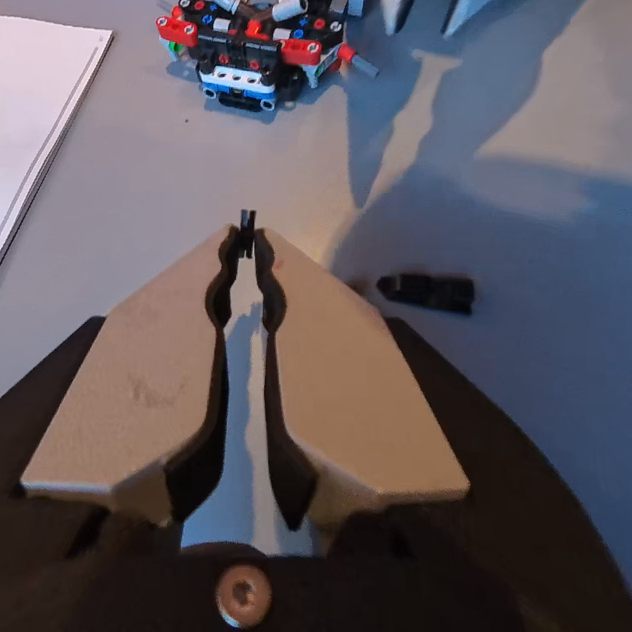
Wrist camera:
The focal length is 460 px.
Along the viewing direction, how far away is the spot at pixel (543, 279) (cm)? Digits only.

21.0

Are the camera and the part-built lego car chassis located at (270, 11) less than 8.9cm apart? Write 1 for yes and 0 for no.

0

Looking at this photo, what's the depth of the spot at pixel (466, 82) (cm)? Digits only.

23.6

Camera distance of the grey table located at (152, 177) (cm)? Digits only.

22.0

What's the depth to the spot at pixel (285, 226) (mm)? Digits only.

214

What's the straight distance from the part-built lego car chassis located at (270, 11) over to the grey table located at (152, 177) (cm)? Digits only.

10.0

